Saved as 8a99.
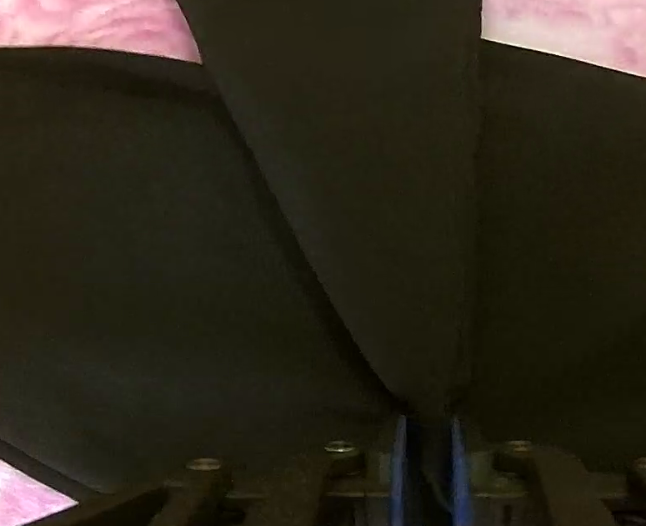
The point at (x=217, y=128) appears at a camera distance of 0.22 m.
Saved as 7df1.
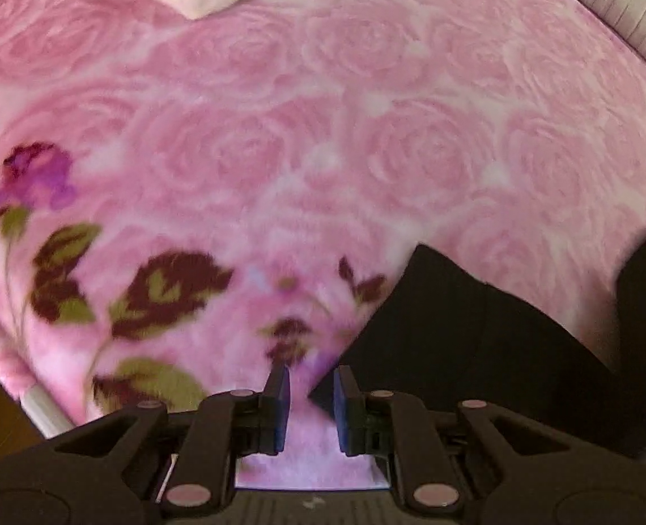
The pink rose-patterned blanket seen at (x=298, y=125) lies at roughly 0.26 m from the camera.
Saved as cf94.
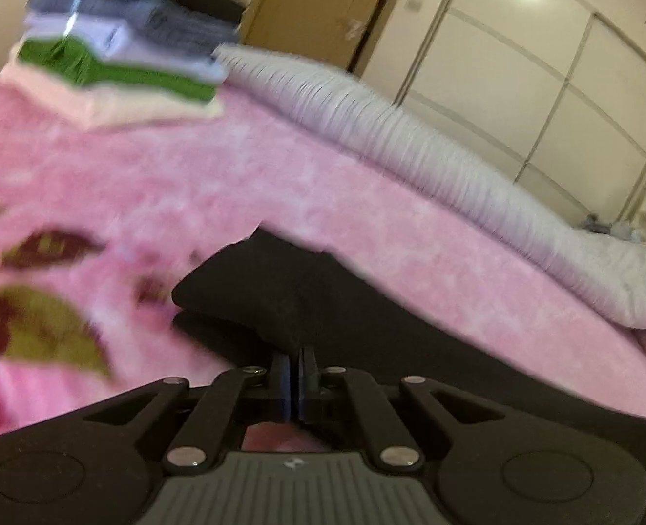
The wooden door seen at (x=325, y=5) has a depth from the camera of 1.76 m.
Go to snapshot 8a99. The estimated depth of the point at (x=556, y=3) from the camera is 0.29 m.
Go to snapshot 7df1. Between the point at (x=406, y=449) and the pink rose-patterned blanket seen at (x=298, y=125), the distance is 0.23 m.
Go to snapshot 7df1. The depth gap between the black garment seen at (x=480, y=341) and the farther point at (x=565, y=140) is 0.11 m.
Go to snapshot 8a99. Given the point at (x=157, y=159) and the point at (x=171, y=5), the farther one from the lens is the point at (x=171, y=5).
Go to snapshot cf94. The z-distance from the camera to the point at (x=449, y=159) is 0.78 m.
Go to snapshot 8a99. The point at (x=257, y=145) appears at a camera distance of 0.21 m.
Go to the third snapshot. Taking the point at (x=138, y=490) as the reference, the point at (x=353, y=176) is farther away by 0.61 m.
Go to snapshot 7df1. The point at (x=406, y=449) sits 0.07 m from the camera.
